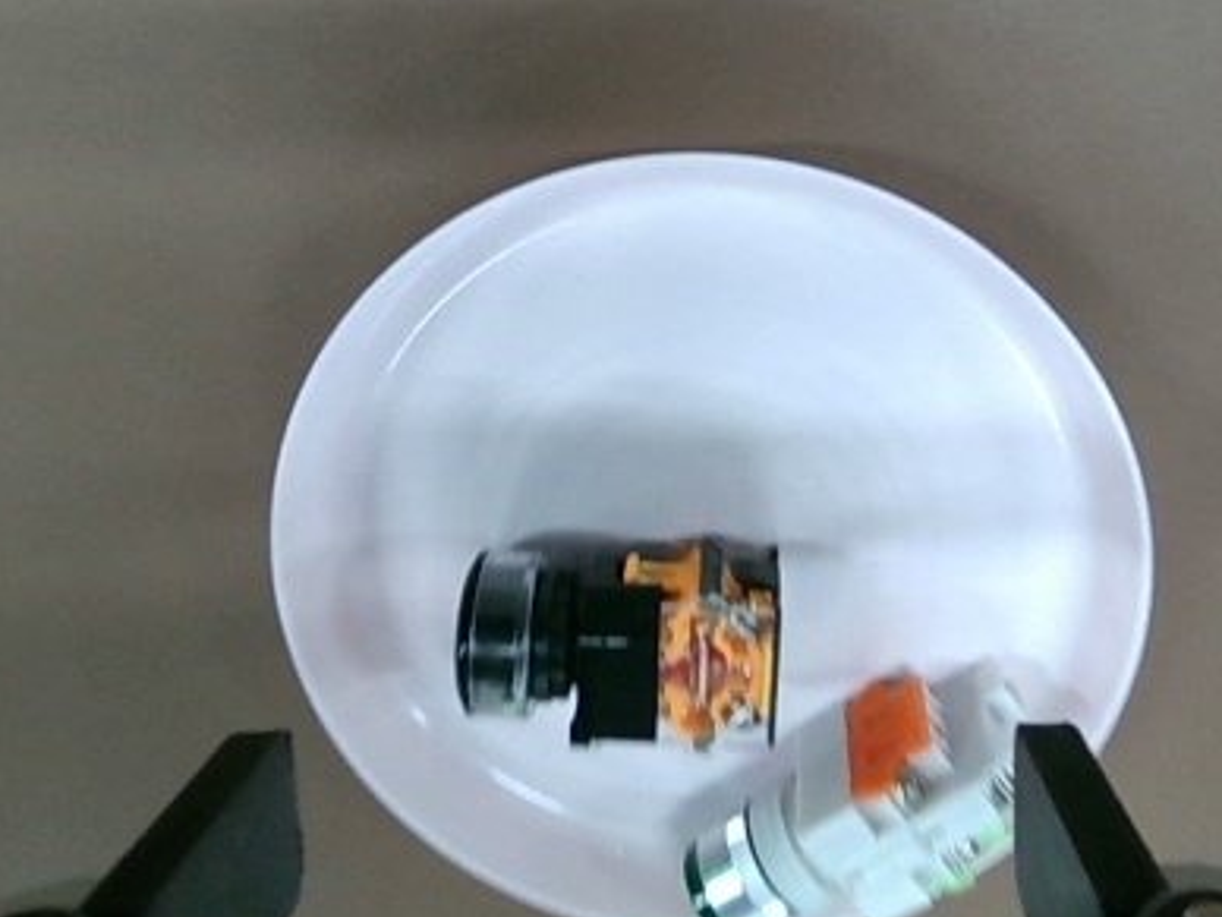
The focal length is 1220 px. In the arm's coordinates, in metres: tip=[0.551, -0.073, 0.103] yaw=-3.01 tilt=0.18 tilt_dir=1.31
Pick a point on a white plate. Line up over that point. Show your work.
White plate: at (675, 345)
Spot straight below the gripper: (713, 441)
Gap right in the picture ≈ -0.007 m
Gap up in the picture ≈ 0.022 m
Picture right, in the arm's axes = (cos(yaw), sin(yaw)) = (cos(-3.01), sin(-3.01)) = (-0.991, -0.131)
Picture up, in the arm's axes = (-sin(yaw), cos(yaw)) = (0.131, -0.991)
Move = gap right × picture right + gap up × picture up = -0.007 × (-0.991, -0.131) + 0.022 × (0.131, -0.991) = (0.010, -0.021) m
Goal = tip + move = (0.551, -0.073) + (0.010, -0.021) = (0.561, -0.094) m
Length of the move = √(0.010² + (-0.021)²) = 0.023 m
Lined up before the move (within 0.02 m)? 0.023 ≥ 0.02, so no
